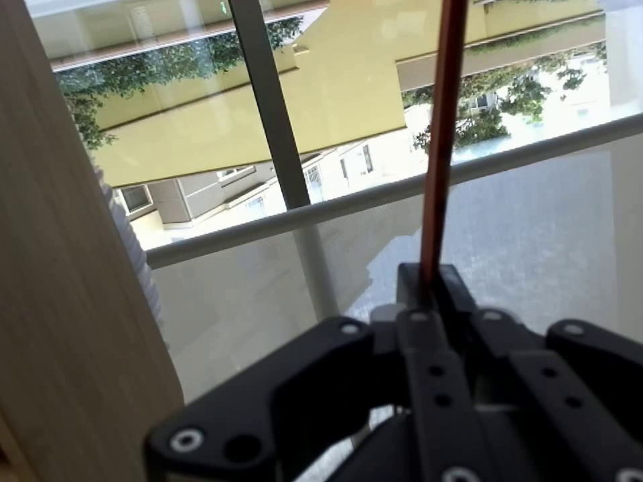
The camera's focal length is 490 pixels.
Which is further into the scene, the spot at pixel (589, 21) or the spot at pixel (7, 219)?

spot at pixel (589, 21)

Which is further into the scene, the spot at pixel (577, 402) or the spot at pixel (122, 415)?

spot at pixel (122, 415)

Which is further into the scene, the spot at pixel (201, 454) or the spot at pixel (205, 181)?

spot at pixel (205, 181)

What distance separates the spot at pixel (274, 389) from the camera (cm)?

9.7

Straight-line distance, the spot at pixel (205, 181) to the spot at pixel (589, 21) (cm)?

92.9

